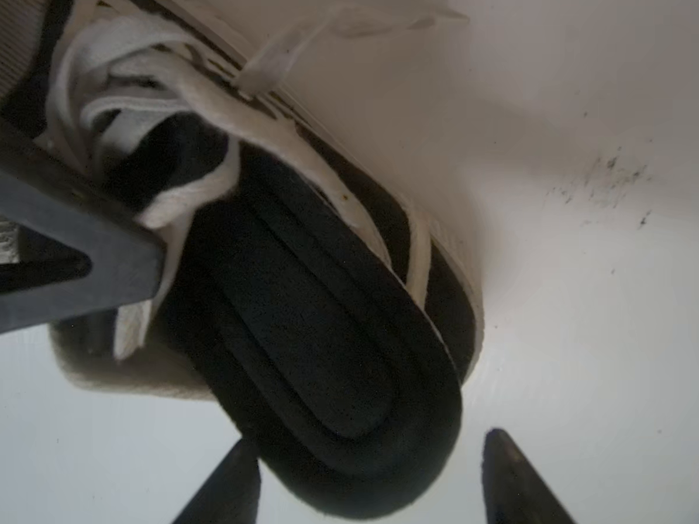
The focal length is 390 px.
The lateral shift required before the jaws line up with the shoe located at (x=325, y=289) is 12 mm to the left.
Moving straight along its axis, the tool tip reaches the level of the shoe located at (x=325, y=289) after 38 mm.
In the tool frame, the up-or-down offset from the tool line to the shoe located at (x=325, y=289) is 22 mm up.
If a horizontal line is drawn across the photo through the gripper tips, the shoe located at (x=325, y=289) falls above it.
